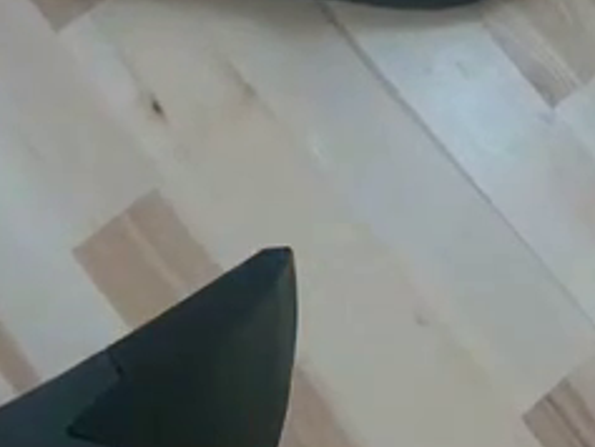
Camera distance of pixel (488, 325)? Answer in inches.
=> ~12.0 in
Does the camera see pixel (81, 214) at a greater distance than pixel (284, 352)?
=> yes
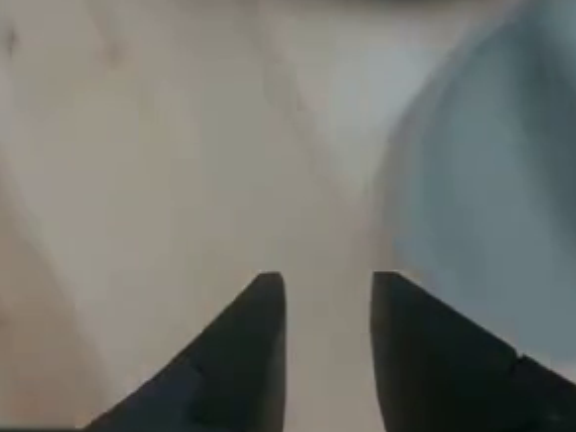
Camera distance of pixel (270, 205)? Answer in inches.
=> ~8.1 in
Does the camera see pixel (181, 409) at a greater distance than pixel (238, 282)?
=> no
